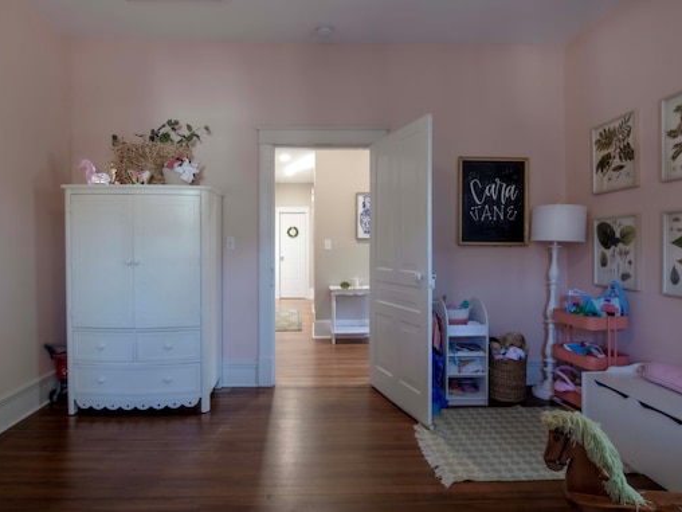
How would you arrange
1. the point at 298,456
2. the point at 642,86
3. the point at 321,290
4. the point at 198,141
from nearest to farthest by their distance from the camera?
the point at 298,456 < the point at 642,86 < the point at 198,141 < the point at 321,290

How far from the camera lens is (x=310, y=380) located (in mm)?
3406

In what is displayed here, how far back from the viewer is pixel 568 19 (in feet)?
9.90

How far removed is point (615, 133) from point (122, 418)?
3.88m

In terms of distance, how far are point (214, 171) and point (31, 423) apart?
2.17 m

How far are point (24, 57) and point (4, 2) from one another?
313 millimetres

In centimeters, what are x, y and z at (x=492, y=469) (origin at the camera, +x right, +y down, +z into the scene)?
(78, 111, 212)

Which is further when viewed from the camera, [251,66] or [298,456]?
[251,66]

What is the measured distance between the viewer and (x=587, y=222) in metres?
3.12

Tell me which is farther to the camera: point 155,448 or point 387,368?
point 387,368

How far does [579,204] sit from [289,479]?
288 centimetres

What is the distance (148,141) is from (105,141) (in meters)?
0.39

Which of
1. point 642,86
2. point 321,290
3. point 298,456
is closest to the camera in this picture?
point 298,456

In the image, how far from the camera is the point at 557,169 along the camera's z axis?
3411 millimetres

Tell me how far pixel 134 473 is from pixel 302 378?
1.66 meters

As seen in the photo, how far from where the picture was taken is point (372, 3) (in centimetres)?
274

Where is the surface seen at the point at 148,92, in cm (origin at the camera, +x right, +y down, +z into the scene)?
(-157, -133, 314)

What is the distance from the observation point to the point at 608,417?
7.42ft

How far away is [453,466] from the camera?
2128 mm

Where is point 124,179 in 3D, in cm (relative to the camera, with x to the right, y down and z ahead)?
(-158, -56, 280)

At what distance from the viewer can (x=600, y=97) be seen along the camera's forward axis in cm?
299

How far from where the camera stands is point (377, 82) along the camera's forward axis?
10.9 feet
